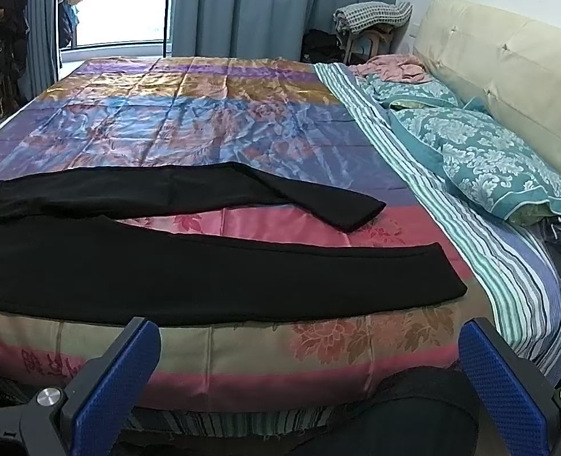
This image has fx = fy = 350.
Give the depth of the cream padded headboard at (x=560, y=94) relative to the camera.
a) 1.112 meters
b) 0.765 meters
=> b
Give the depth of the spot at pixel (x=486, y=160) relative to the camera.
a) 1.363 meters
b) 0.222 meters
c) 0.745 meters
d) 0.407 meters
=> c
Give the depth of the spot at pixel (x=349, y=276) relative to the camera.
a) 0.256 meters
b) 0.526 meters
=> b
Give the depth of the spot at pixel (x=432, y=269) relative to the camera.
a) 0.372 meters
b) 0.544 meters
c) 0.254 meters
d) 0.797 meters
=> b
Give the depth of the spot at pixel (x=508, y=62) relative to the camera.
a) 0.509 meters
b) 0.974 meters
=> b
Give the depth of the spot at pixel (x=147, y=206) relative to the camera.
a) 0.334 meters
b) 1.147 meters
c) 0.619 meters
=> c
